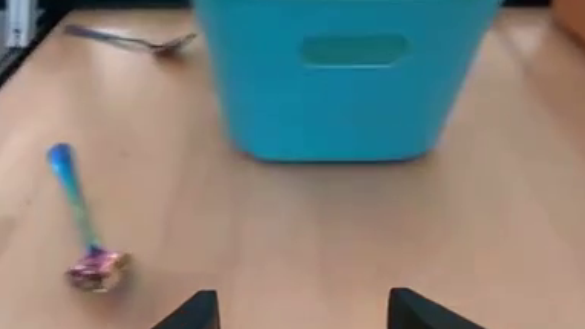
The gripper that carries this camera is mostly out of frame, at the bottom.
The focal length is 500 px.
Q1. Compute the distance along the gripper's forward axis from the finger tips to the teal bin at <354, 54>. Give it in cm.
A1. 20.8 centimetres

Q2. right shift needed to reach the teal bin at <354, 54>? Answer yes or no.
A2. Yes

